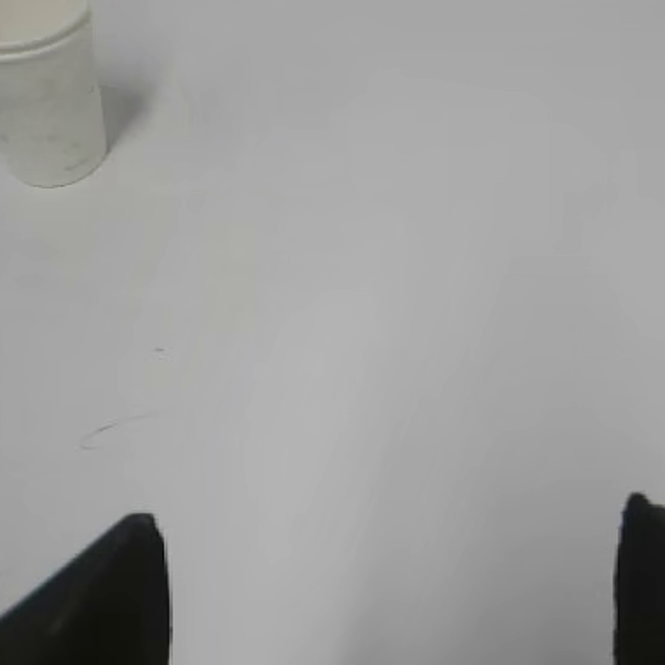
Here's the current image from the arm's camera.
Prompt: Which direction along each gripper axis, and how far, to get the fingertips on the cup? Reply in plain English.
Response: Approximately 162mm left, 48mm up and 321mm forward.

